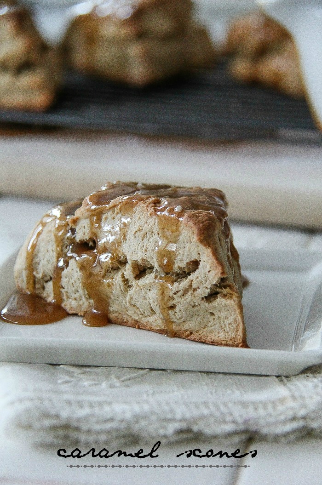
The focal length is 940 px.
Distance of the caramel scone at pixel (140, 262) relative to the blurred scone at pixel (264, 54)? No need to be exact.
~32 cm

What distance is the caramel scone at pixel (140, 262) from the camera at? No need to be exact.
~36 cm

